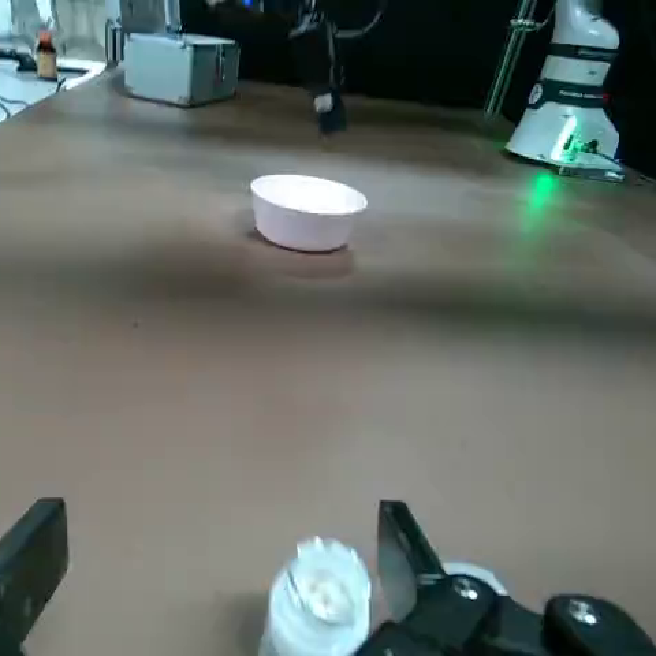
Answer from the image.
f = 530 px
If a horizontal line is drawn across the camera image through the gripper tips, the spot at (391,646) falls below it.
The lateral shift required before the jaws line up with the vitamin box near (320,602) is 2.9 centimetres right.
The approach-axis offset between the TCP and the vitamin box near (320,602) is 0.9 centimetres.
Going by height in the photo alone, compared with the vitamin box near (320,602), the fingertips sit higher.
